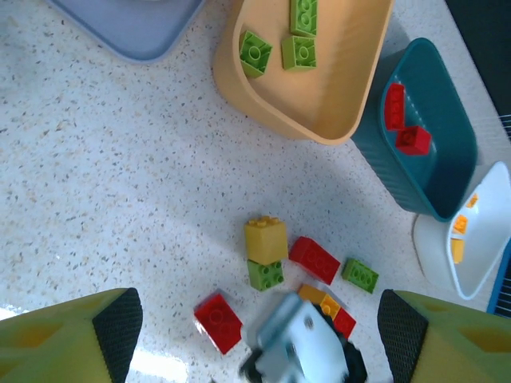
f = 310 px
> From the camera's spot, on which side of the small lime green brick at (265,277) should I tell someone to look for the lime green square brick at (357,273), left or right?
(A) right
(B) left
A
> Suppose the lime green square brick at (357,273) gets flicked horizontally so it crosses the whole picture before leaving. Does it go right or left?
(A) right
(B) left
B
